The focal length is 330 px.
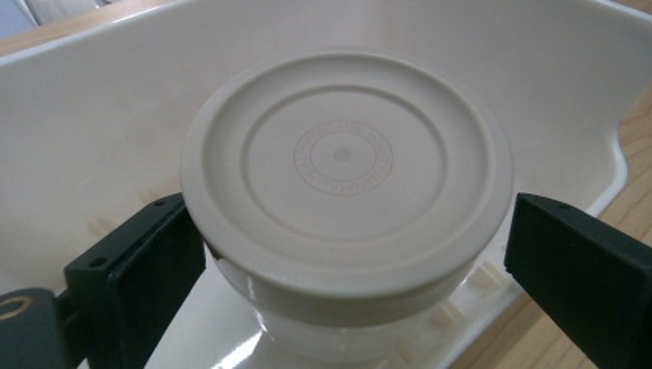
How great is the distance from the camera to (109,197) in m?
0.151

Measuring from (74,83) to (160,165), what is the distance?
0.050m

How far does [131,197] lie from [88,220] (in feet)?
0.066

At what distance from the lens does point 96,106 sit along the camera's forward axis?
12.6 centimetres

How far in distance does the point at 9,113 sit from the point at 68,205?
0.147 feet

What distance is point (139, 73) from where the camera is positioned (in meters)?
0.129

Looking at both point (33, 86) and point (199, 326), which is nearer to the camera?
point (33, 86)

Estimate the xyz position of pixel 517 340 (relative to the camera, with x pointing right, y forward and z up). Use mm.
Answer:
(79, 137, -65)

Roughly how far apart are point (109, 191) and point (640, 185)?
0.880 ft

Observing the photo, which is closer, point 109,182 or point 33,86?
point 33,86

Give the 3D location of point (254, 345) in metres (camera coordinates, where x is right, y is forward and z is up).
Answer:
(-0.030, 0.140, -0.067)

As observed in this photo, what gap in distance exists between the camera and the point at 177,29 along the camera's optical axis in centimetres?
12.9

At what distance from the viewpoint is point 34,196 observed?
0.130 meters

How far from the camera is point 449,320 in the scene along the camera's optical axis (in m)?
0.141

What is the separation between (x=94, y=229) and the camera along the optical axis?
0.508 ft

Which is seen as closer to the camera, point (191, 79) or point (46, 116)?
point (46, 116)

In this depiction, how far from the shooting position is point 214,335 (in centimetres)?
14.2

